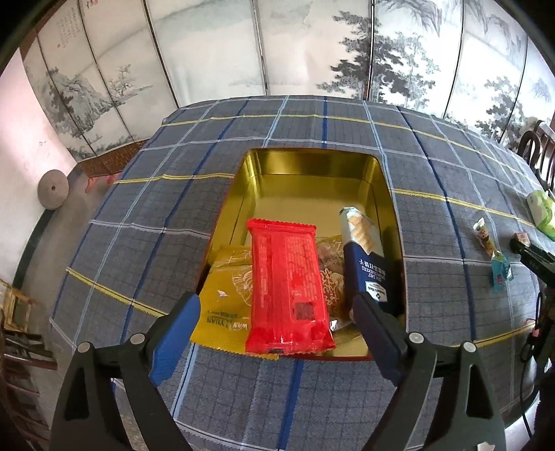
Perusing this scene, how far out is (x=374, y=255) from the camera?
186 mm

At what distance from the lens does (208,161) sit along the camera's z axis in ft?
1.14

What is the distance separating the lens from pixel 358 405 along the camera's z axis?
0.14 meters

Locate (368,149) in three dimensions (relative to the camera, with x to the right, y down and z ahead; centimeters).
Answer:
(16.1, -15.1, 33.0)

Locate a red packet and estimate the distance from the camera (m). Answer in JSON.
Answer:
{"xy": [288, 288], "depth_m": 0.147}

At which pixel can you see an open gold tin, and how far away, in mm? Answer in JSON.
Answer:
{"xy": [312, 173], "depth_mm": 291}

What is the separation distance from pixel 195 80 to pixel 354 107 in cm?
85.8

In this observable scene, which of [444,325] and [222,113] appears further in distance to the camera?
[222,113]

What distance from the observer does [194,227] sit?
0.27 metres

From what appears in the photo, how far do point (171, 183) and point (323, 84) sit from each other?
87.6 cm

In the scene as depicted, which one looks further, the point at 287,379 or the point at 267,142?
the point at 267,142

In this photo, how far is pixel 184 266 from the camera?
0.774 ft

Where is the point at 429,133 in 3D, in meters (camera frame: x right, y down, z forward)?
(0.361, -0.240, 0.365)

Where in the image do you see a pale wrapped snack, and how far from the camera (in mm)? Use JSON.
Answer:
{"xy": [330, 278], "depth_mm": 172}

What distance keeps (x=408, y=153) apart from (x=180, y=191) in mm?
405

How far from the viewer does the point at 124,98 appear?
0.85 meters

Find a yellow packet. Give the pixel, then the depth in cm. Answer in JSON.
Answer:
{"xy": [225, 305], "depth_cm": 15.3}

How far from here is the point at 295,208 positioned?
0.27 metres

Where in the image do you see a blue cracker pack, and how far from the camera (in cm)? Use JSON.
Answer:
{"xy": [368, 264], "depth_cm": 17.3}

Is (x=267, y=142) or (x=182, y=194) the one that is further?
(x=267, y=142)

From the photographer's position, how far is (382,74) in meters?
0.67

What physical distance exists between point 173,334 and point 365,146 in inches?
15.28
